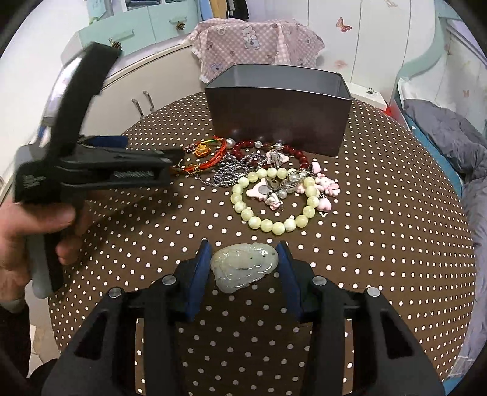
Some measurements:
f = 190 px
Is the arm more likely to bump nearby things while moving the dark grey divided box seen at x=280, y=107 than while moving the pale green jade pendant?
yes

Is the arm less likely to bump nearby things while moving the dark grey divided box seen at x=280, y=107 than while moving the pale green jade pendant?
no

